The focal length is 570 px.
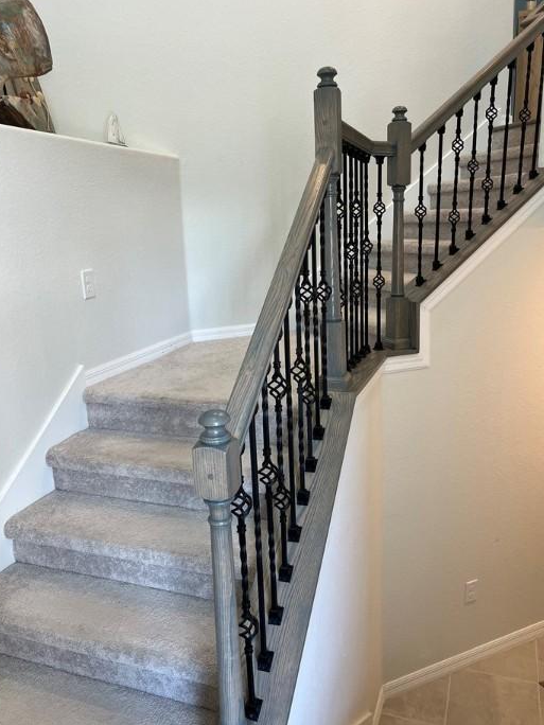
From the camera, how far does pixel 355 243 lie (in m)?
2.31

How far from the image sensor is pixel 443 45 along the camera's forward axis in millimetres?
3804

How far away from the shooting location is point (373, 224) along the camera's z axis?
12.6ft

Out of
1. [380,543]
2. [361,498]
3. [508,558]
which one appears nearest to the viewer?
[361,498]

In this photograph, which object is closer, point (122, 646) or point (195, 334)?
point (122, 646)

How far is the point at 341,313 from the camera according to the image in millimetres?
2354

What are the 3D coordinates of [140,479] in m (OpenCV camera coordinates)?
(-0.51, 0.46, 2.22)

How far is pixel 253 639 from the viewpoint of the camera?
1627 mm

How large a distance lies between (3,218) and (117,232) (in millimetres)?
713

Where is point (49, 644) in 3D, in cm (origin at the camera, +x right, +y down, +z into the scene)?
(-70, 89, 180)

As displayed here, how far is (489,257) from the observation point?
278 centimetres

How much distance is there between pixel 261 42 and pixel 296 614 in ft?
10.1

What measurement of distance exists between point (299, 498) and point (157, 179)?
204 cm

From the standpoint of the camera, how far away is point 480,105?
13.7 ft

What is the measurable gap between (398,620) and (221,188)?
105 inches

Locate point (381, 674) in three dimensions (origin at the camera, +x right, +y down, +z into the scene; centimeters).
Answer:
(58, 167, 305)

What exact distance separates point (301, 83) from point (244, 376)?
2700 mm

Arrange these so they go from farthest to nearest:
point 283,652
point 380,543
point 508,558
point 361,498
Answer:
point 508,558
point 380,543
point 361,498
point 283,652

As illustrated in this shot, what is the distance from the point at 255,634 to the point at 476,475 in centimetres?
202

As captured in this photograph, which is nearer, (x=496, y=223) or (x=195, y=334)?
(x=496, y=223)

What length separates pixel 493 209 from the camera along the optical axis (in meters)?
2.98

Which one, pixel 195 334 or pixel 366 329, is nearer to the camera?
pixel 366 329

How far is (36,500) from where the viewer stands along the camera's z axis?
231cm
